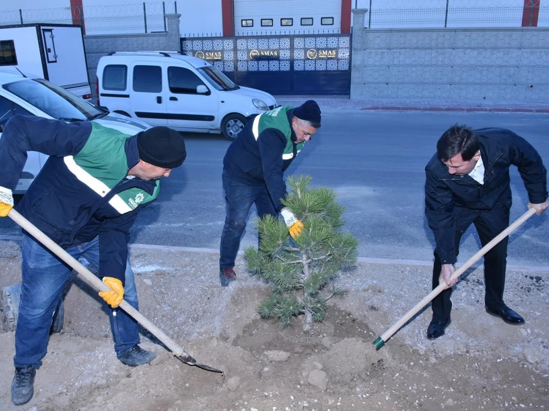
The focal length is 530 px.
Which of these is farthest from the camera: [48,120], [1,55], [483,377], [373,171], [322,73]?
[322,73]

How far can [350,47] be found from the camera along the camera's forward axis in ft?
58.0

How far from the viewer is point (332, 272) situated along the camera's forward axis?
3.63 m

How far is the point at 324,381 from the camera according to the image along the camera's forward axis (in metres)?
3.25

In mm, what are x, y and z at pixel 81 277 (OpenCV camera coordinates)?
(-1660, 620, 4521)

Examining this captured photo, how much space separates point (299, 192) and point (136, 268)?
81.9 inches

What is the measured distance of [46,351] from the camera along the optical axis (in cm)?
333

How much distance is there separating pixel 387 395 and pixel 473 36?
51.6ft

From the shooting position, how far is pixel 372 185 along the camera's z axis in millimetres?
7700

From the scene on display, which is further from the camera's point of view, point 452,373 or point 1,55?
point 1,55

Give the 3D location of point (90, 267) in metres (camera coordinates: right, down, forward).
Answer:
(-1.42, 0.48, 4.06)

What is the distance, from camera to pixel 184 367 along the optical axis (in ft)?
11.3

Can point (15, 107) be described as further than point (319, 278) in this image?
Yes

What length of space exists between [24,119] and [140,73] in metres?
8.64

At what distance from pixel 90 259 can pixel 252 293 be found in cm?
148

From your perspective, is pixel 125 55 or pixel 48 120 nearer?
pixel 48 120

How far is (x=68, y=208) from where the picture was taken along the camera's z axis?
296 centimetres

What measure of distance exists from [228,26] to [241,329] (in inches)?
754

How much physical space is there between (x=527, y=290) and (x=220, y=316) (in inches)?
99.3

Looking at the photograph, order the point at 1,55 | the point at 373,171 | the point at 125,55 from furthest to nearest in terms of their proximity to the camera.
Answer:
the point at 1,55 > the point at 125,55 > the point at 373,171

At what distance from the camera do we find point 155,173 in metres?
2.91

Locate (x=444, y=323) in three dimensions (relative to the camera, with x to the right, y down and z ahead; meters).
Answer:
(1.23, 0.86, 3.86)

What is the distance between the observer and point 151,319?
164 inches
